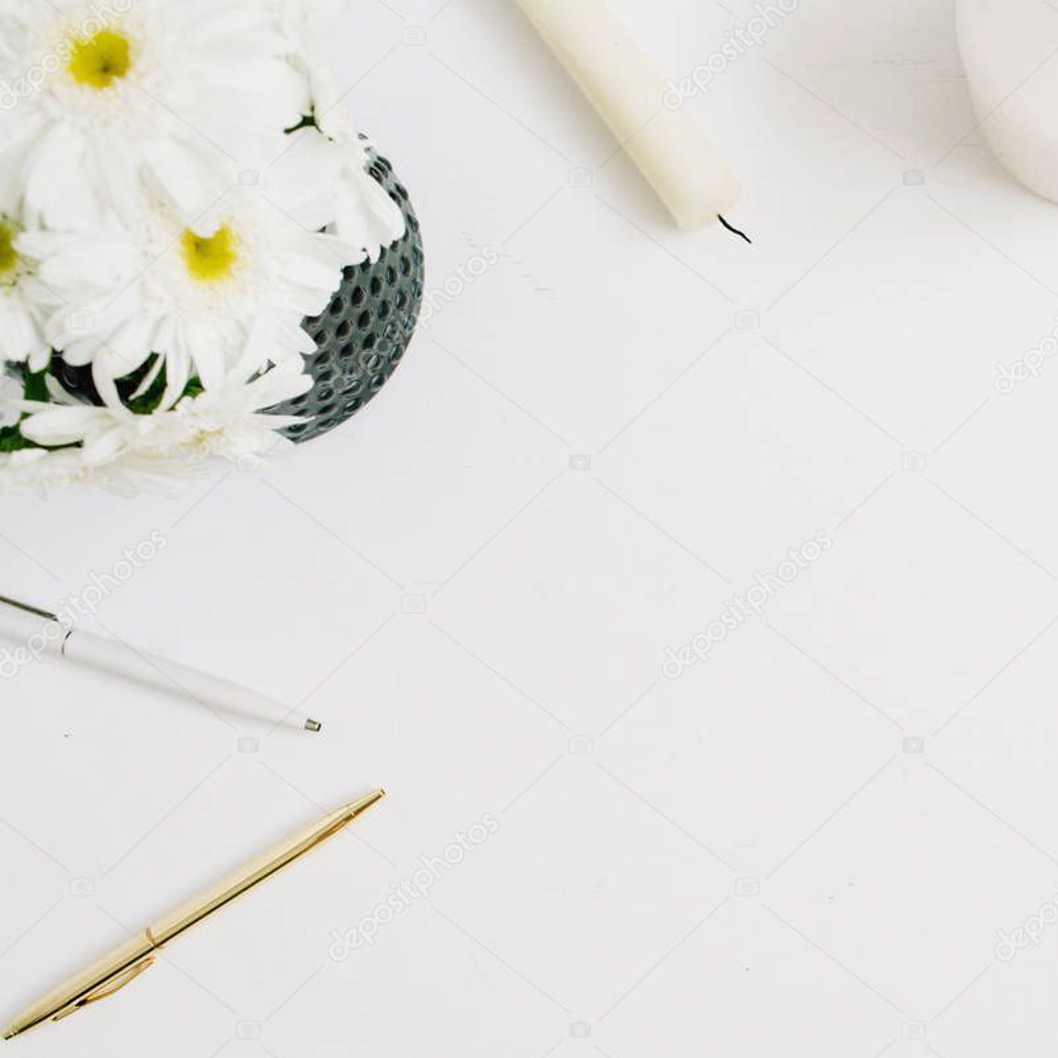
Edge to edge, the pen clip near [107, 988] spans 4mm.
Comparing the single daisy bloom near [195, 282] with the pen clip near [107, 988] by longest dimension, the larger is the single daisy bloom.
